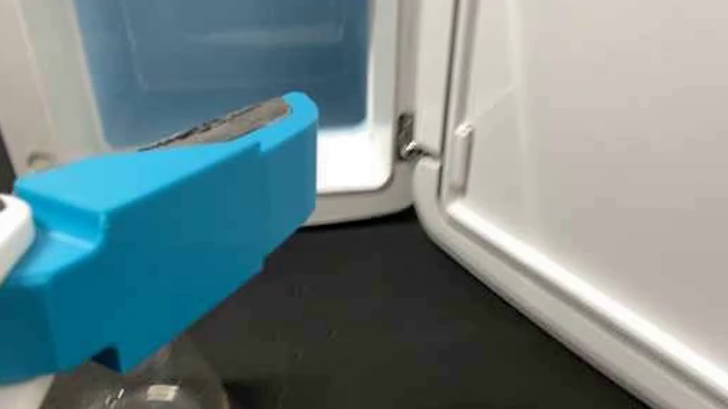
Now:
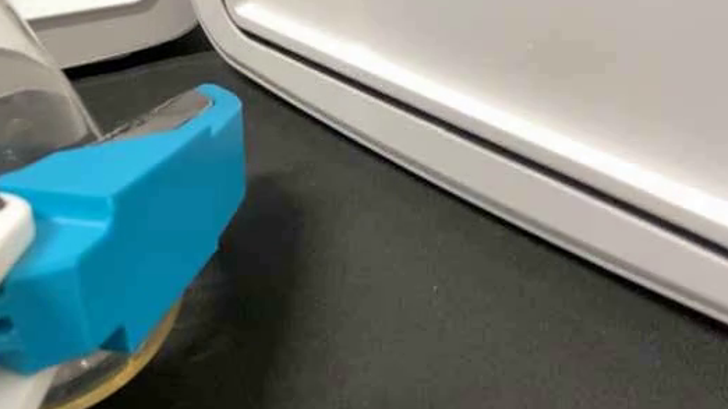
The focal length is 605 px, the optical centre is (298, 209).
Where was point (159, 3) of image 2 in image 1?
[390, 189]
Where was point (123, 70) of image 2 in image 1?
[355, 228]
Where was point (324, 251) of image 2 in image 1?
[491, 387]
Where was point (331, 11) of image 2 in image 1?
[515, 227]
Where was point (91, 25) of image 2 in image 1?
[343, 199]
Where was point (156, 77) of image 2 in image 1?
[378, 237]
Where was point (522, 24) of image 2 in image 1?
[643, 271]
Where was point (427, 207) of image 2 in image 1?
[570, 370]
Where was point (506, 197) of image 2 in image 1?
[627, 376]
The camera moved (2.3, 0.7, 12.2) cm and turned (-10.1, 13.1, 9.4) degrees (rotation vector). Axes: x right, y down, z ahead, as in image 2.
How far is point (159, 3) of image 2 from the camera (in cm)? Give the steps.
In image 1: (390, 189)
Lens distortion: small
Corrected for the turn = (390, 189) rotated by (10.1, -13.1, -9.4) degrees = (238, 77)
Disparity in x = 238 - 159 = 79 px
Pixels from centre = 238 - 298 = -60 px
Depth = (focal length * move right - pixels from centre * move ahead) / disparity = (605 * 2.3 - (-60) * 12.2) / 79 = (1391.5 - (-732)) / 79 = 2123.5 / 79 = 26.9 cm
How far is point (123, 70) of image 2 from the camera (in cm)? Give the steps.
In image 1: (355, 228)
Lens distortion: small
Corrected for the turn = (355, 228) rotated by (10.1, -13.1, -9.4) degrees = (210, 122)
Disparity in x = 210 - 123 = 87 px
Pixels from centre = 210 - 298 = -88 px
Depth = (focal length * move right - pixels from centre * move ahead) / disparity = (605 * 2.3 - (-88) * 12.2) / 87 = (1391.5 - (-1073.6)) / 87 = 2465.1 / 87 = 28.3 cm
